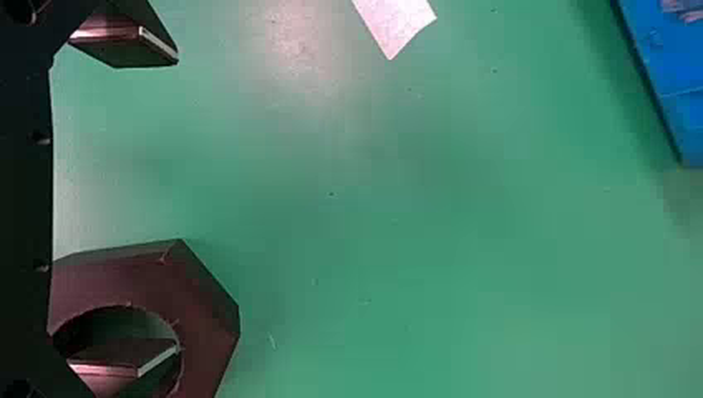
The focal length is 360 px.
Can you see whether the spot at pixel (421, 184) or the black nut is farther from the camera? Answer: the spot at pixel (421, 184)
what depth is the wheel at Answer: no wheel visible
